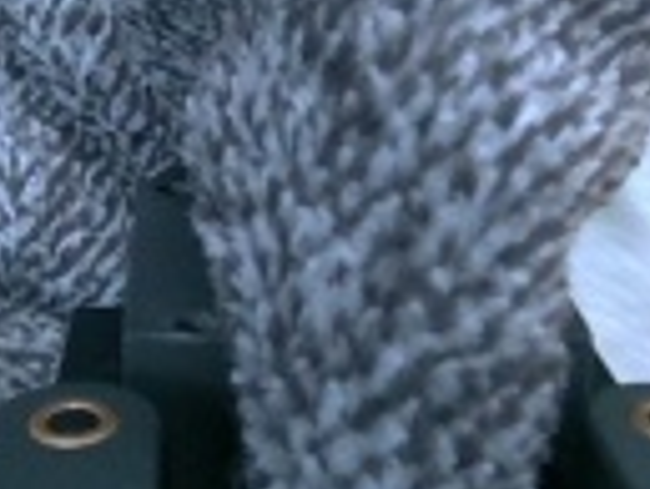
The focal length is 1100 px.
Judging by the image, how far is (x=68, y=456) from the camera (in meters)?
0.070

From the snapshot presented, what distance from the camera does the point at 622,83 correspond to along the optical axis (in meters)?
0.077

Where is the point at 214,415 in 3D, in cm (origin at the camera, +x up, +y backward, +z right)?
(-1.2, -8.0, -0.8)

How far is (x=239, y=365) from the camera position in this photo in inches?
3.03

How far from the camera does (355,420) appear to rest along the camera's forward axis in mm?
72

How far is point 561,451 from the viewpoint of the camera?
0.262 feet

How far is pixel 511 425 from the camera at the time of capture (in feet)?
0.240

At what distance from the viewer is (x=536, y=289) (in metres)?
0.073

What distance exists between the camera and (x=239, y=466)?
0.080m

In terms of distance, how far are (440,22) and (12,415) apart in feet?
0.128

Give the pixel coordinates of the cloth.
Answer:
(289, 37)

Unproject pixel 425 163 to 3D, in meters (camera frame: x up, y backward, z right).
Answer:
(0.005, -0.071, 0.006)
